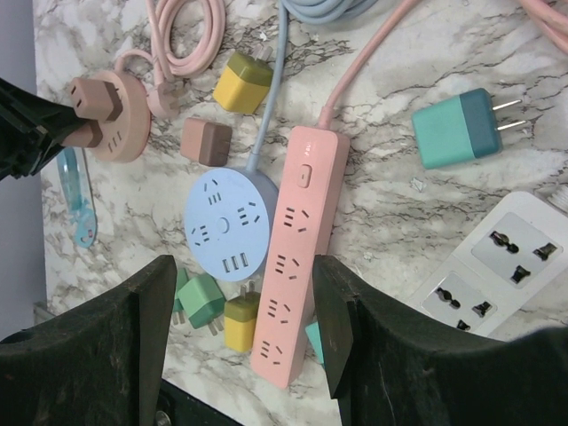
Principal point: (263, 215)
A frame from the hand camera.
Where does the round blue socket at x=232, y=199 lie, in centimetres, relative to the point between the gripper's closed fingertips? Use camera axes x right, y down, z forward. -2.1, -3.3, 20.3
vector from the fingertips to the white adapter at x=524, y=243, camera axes (x right, y down, z forward), in centimetres? 15.8, -0.2, 7.1
Report the 3D vector pointing from the gripper's fingertips to the pink power strip. Axes: x right, y down, z forward. Units: centimetres. 5.0, -7.1, 14.8
Along the camera's axes (x right, y down, z forward), how many centimetres is the teal plug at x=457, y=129 from the gripper's fingertips in x, in y, and in z? Make each value positive if it lies on that axis's positive side of the fingertips. 12.8, -7.2, 8.9
